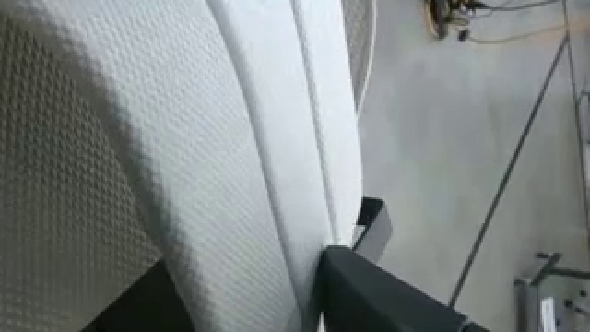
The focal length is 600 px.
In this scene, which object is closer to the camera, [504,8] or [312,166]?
[312,166]

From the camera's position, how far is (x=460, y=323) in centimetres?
7.9

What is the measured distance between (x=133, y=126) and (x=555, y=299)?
411.8 cm

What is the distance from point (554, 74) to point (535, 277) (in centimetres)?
143.4

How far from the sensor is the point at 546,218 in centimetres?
423.6

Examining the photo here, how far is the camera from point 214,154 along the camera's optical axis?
0.268ft

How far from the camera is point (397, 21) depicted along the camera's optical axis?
247.3 cm

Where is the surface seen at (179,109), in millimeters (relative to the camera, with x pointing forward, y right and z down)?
(77, -15, -7)

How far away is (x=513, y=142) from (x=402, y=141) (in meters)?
1.42

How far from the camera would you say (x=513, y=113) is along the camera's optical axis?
3682mm

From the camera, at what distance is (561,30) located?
14.243 feet

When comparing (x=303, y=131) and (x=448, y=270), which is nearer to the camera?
(x=303, y=131)

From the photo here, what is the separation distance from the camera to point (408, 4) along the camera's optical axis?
2556 mm

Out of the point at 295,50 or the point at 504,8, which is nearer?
the point at 295,50

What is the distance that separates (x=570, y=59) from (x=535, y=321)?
6.336 ft

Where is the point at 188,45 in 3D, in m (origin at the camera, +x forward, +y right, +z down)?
(0.080, -0.014, -0.016)

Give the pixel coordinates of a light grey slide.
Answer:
(0,117)

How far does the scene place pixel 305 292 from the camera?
10.1 cm
